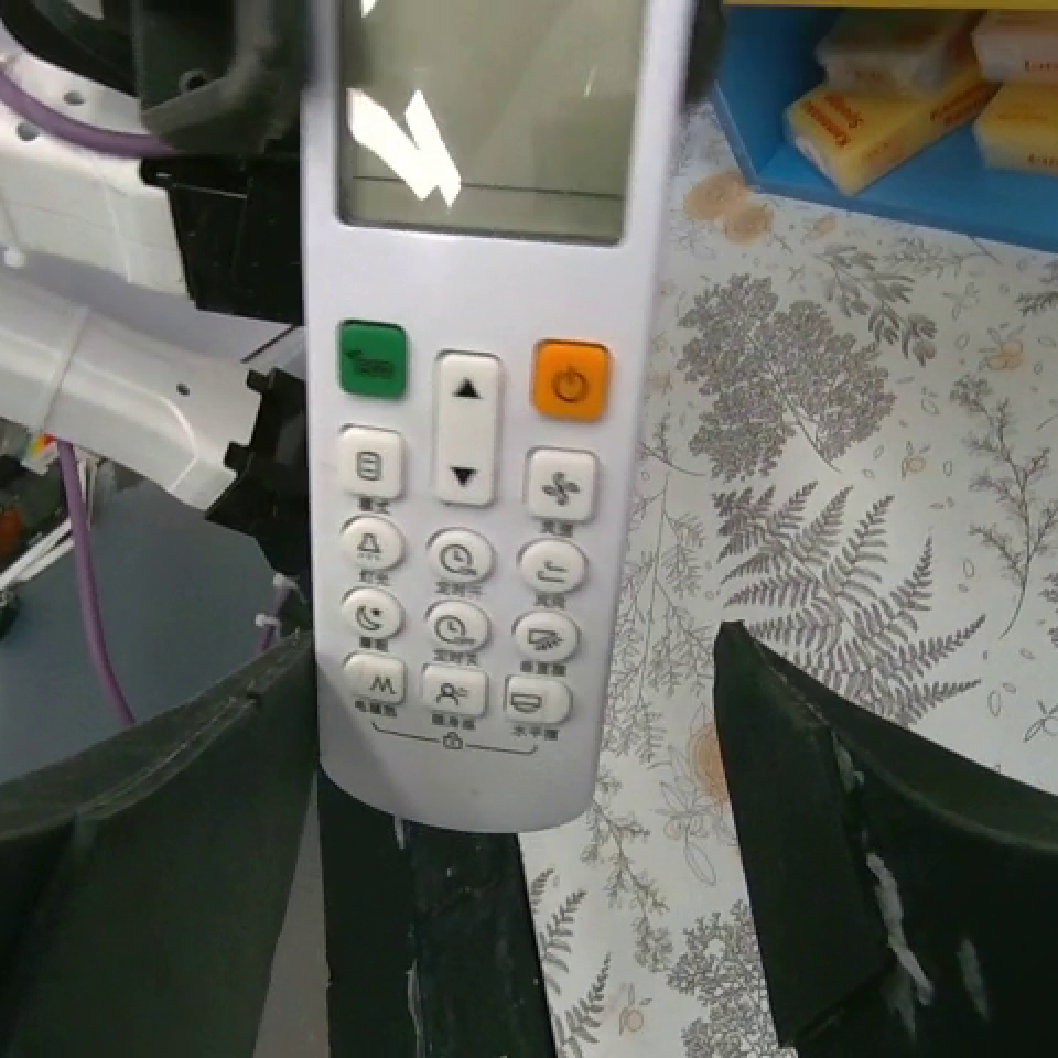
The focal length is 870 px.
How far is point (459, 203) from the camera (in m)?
0.10
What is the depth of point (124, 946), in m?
0.08
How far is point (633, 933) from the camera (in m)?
0.37
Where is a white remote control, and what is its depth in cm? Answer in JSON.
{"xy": [492, 137], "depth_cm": 10.0}
